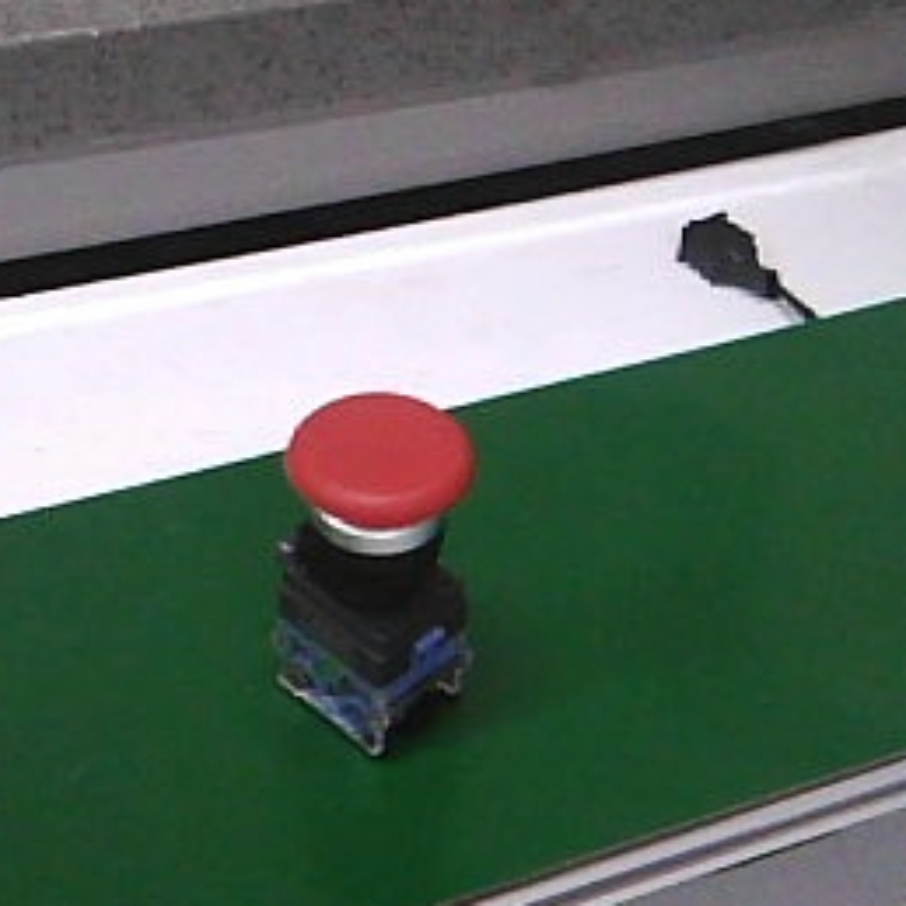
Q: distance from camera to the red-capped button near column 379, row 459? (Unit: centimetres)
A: 33 cm
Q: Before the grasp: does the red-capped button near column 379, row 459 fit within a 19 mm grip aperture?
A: No
